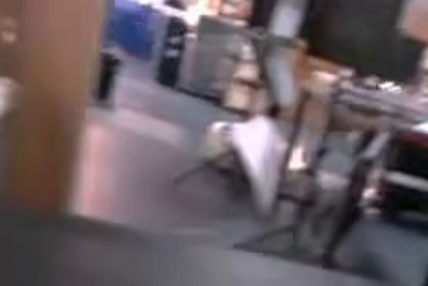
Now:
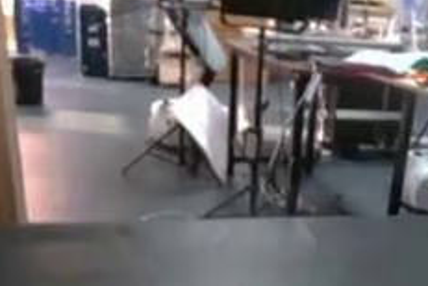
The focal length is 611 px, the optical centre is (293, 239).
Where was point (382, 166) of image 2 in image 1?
[425, 238]
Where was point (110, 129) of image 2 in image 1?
[167, 138]
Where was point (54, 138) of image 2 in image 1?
[114, 134]
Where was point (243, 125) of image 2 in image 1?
[297, 164]
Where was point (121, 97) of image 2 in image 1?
[184, 110]
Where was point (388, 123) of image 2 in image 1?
out of view
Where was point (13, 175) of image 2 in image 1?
[73, 163]
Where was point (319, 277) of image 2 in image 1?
out of view
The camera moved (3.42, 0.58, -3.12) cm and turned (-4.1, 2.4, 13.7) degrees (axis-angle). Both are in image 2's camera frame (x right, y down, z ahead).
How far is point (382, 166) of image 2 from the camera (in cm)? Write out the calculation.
Same point in image 1: (425, 238)
Lens distortion: small
Corrected for the turn = (425, 238) rotated by (4.1, -2.4, -13.7) degrees = (390, 167)
Shift in x = 390 - 382 = 8 px, too small to triangulate
Depth by eye ≈ 396.2 cm
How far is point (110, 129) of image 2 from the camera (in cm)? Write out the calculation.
Same point in image 1: (167, 138)
Lens distortion: small
Corrected for the turn = (167, 138) rotated by (4.1, -2.4, -13.7) degrees = (112, 128)
Shift in x = 112 - 110 = 2 px, too small to triangulate
Depth by eye ≈ 433.7 cm
